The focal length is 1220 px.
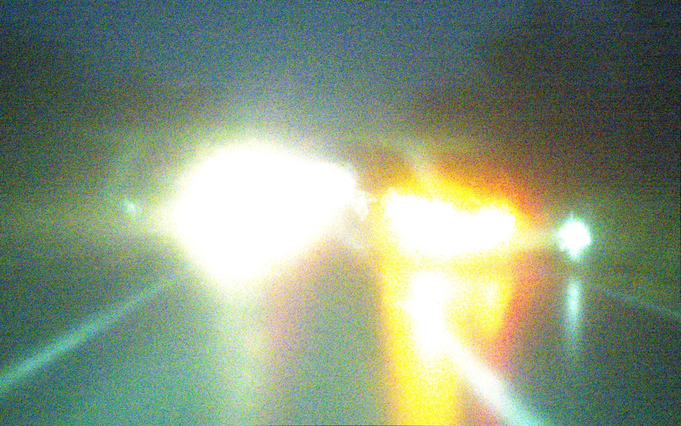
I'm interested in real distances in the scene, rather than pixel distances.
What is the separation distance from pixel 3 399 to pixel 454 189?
16718 mm

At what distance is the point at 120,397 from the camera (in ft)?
29.2

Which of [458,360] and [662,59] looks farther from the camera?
[662,59]

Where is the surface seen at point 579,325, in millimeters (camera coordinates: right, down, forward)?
(5339, 2558, 26905)

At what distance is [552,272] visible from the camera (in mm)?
26907

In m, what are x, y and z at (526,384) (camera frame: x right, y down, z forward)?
(1.52, 1.42, 9.83)

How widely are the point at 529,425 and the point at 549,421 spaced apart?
294mm

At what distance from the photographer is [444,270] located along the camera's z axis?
2491 cm

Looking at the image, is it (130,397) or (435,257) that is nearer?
(130,397)

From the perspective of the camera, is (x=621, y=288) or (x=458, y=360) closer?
(x=458, y=360)

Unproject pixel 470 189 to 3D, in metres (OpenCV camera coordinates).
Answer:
(2.71, -0.39, 24.91)

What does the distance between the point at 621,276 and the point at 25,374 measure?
61.1 ft

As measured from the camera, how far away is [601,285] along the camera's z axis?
26.8 m

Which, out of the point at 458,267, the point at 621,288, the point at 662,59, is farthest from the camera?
the point at 662,59

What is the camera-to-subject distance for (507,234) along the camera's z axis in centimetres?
2490

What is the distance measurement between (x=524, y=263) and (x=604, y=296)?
2921 mm

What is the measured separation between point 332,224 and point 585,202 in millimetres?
22472

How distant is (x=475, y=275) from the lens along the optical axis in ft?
81.5

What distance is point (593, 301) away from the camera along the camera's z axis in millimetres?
26712

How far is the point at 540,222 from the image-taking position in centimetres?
2477

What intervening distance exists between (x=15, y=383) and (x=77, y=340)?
2.89m

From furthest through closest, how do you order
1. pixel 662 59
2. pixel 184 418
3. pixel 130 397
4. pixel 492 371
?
1. pixel 662 59
2. pixel 492 371
3. pixel 130 397
4. pixel 184 418

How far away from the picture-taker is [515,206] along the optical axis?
81.7 feet
